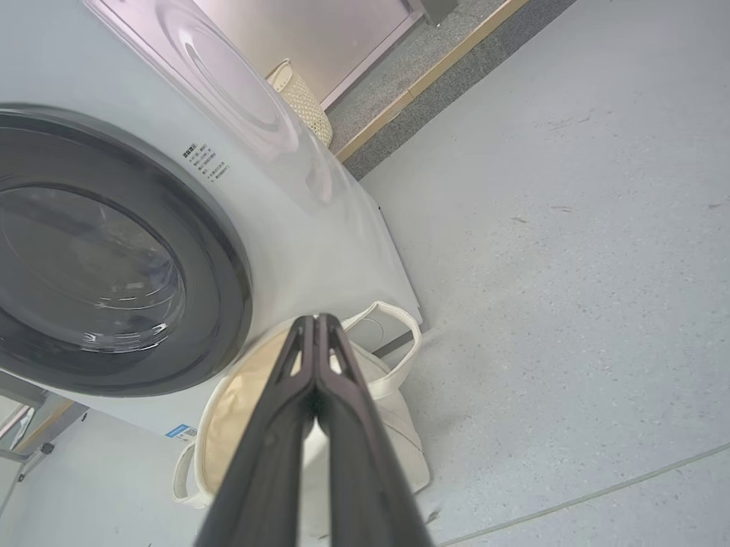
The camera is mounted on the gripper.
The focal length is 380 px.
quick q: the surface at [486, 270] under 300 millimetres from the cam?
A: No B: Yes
A
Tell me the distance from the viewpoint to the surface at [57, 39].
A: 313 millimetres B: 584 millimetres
A
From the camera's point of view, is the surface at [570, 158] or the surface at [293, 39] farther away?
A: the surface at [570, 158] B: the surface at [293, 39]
B
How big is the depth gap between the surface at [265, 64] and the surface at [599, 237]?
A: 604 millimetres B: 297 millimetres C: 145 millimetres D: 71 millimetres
A
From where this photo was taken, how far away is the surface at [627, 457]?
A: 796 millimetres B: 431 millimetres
B
